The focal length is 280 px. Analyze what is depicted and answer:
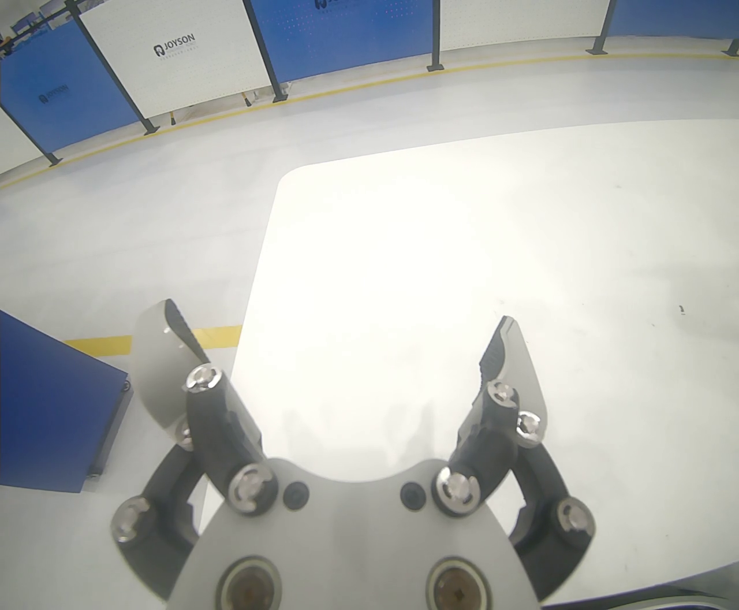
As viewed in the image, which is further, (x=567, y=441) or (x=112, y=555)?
(x=112, y=555)

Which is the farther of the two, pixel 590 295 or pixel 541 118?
pixel 541 118

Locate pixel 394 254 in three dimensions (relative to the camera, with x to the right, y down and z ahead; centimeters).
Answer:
(4.7, -6.6, 36.6)

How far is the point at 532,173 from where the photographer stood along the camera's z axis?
1.363 ft

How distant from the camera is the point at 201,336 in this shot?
1203 mm

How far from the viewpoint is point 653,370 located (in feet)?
0.771

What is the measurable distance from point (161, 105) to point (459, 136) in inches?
122.99

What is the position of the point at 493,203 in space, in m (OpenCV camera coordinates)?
(0.193, -0.146, 0.392)

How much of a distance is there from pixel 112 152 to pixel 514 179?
410.0 cm

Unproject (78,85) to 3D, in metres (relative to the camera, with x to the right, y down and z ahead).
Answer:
(-2.839, -2.220, 2.453)

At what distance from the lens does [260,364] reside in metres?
0.308

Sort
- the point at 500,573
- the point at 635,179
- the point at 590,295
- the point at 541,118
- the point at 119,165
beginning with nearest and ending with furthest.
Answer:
the point at 500,573
the point at 590,295
the point at 635,179
the point at 541,118
the point at 119,165

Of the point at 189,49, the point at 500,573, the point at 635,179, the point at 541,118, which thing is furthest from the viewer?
the point at 189,49

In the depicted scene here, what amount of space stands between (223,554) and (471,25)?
332.7 centimetres

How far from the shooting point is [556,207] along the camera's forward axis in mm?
367

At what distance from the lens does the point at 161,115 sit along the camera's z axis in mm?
2946

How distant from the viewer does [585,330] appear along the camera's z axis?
26.8 cm

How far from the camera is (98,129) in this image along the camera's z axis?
9.636ft

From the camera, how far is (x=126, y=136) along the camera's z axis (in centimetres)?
301.7

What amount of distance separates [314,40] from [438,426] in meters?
3.200

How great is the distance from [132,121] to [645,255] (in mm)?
4367

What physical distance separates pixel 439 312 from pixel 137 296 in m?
1.704

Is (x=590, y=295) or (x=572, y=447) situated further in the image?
(x=590, y=295)
